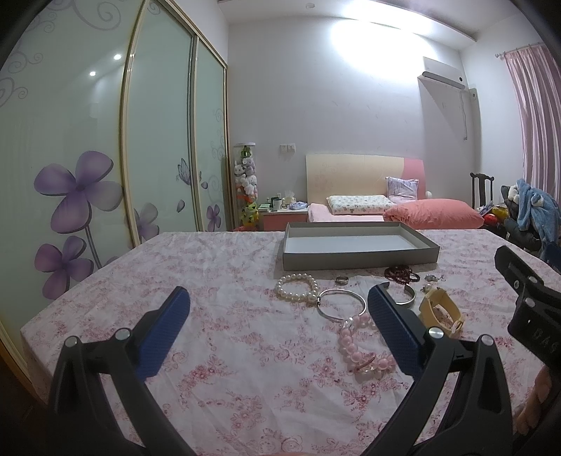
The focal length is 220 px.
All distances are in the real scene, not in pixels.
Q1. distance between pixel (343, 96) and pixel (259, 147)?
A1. Straight line: 116 cm.

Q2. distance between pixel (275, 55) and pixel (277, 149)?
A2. Straight line: 125 cm.

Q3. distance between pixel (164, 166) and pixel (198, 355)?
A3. Straight line: 132 cm.

